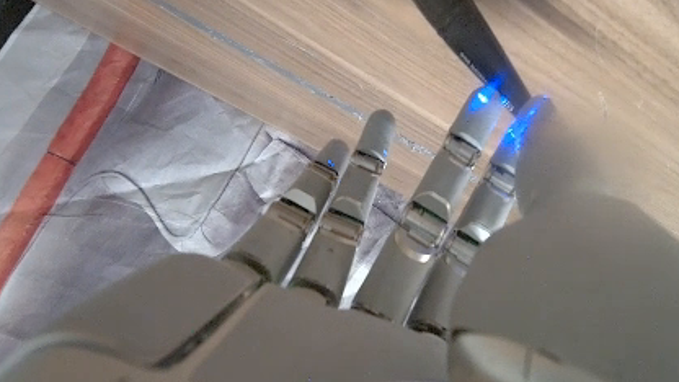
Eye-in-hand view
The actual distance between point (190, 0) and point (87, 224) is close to 393 mm.
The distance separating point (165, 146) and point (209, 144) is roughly 60 mm.
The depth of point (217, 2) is 297 mm.
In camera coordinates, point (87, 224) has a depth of 576 mm.
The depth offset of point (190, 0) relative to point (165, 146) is -280 mm.
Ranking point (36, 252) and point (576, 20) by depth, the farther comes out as point (36, 252).
